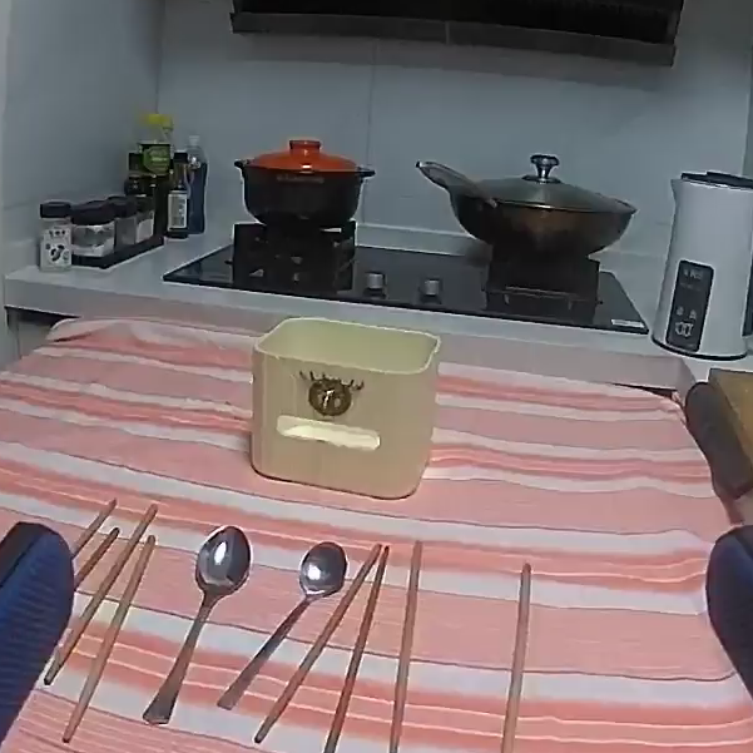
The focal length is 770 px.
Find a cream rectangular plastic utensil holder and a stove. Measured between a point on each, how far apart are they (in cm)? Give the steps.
Cream rectangular plastic utensil holder: at (340, 391), depth ≈ 68.1 cm
Stove: at (333, 266), depth ≈ 131.3 cm
Gap across the image ≈ 14.6 cm
Depth gap = 131.3 - 68.1 = 63.2 cm
Total distance = √(gap across the image² + depth gap²) = √(14.6² + 63.2²) = 64.9 cm
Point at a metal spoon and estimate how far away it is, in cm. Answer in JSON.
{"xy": [222, 560], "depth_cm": 54.7}
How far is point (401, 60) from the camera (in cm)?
154.2
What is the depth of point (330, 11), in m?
1.442
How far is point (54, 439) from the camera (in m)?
0.736
